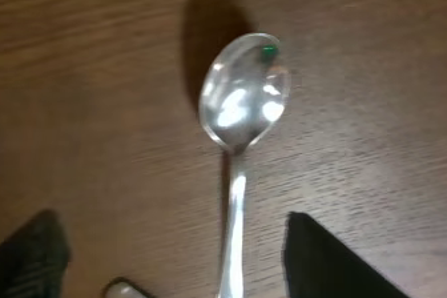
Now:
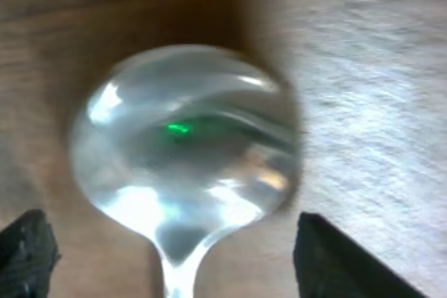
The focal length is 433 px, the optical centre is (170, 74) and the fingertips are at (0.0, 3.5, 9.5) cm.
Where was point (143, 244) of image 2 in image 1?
[220, 152]
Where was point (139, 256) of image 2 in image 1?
[217, 161]
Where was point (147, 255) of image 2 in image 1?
[222, 160]
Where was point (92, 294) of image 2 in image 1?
[192, 193]
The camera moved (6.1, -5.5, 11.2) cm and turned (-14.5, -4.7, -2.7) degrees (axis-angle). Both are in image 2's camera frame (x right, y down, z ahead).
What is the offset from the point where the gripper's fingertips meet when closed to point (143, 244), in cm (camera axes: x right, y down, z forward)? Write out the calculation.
Same point in image 1: (220, 152)
Lens distortion: small
Without the rotation = (220, 152) rotated by (14.5, 4.7, 2.7) degrees = (254, 45)
Disparity in y = 45 − 244 = -199 px
Pixels from centre = 45 − 74 = -29 px
Depth = (focal length × move down − pixels from centre × move ahead) ÷ disparity = (433 × (-5.5) − (-29) × 11.2) ÷ (-199) = (-2381.5 − (-324.8)) ÷ (-199) = -2056.7 ÷ (-199) = 10.3 cm
Right of the camera = (x − centre x) × depth ÷ focal length = (143 − 170) × 10.3 ÷ 433 = -0.6 cm
Down from the camera = (y − centre y) × depth ÷ focal length = (244 − 74) × 10.3 ÷ 433 = 4.0 cm
Offset = (right, down, depth) − fingertips = (-0.6, 4.0, 10.3) − (0.0, 3.5, 9.5) = (-0.6, 0.5, 0.8) cm
Would the fingertips close on that exact spot? maybe
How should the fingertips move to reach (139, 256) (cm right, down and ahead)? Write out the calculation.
Same point in image 1: (217, 161)
Lens distortion: small
Without the rotation = (217, 161) rotated by (14.5, 4.7, 2.7) degrees = (251, 54)
Disparity in y = 54 − 256 = -202 px
Pixels from centre = 54 − 74 = -20 px
Depth = (focal length × move down − pixels from centre × move ahead) ÷ disparity = (433 × (-5.5) − (-20) × 11.2) ÷ (-202) = (-2381.5 − (-224)) ÷ (-202) = -2157.5 ÷ (-202) = 10.7 cm
Right of the camera = (x − centre x) × depth ÷ focal length = (139 − 170) × 10.7 ÷ 433 = -0.8 cm
Down from the camera = (y − centre y) × depth ÷ focal length = (256 − 74) × 10.7 ÷ 433 = 4.5 cm
Offset = (right, down, depth) − fingertips = (-0.8, 4.5, 10.7) − (0.0, 3.5, 9.5) = (-0.8, 1.0, 1.2) cm
Would the fingertips close on that exact spot? maybe
